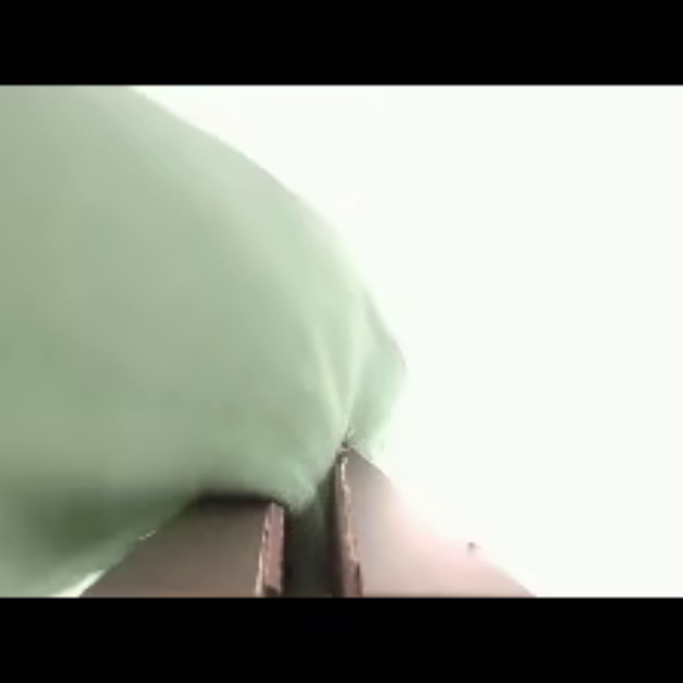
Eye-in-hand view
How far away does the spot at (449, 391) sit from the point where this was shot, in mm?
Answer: That's 395 millimeters.
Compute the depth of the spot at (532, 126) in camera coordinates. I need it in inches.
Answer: It's roughly 15.9 inches from the lens.
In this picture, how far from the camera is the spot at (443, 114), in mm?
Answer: Looks like 381 millimeters.
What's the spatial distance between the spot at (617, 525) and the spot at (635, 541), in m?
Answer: Best guess: 0.021 meters.
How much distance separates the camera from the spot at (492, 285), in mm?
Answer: About 403 millimeters.
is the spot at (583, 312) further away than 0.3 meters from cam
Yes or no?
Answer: yes
